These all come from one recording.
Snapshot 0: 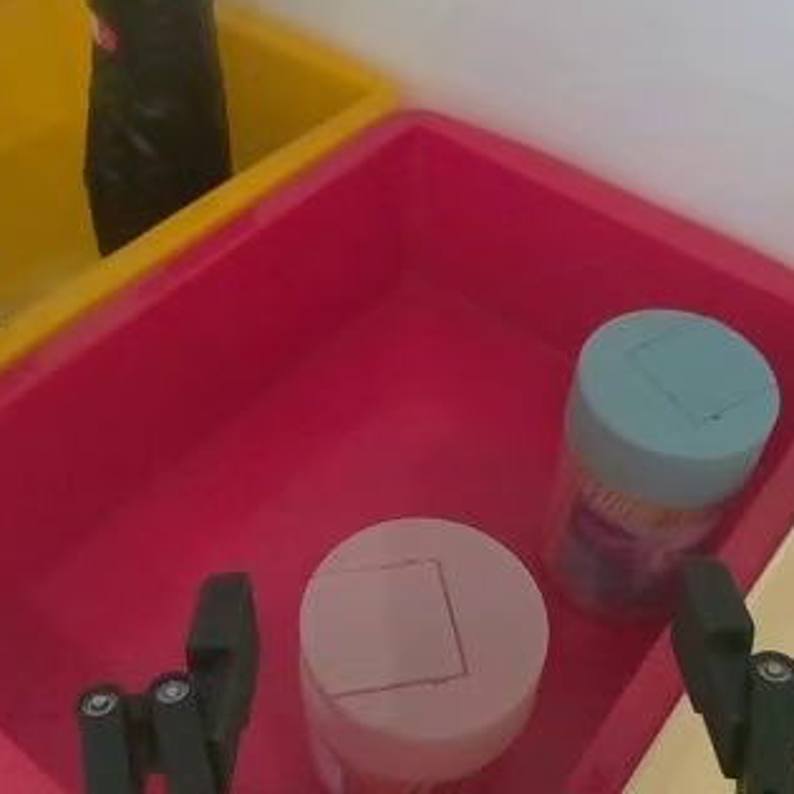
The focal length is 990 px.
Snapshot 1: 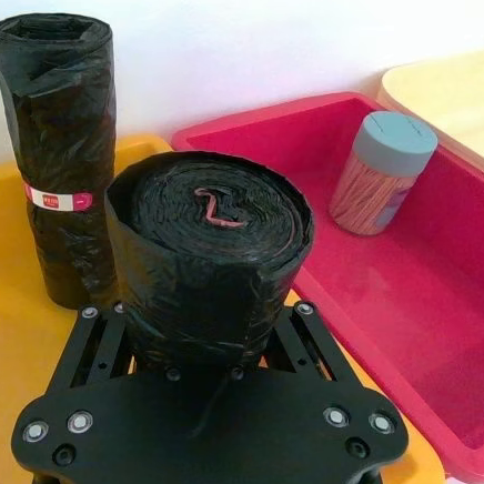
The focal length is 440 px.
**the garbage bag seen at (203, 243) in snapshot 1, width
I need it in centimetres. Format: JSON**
{"estimate_cm": 4.6}

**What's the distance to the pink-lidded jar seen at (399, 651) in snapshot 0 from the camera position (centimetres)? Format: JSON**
{"estimate_cm": 18.8}

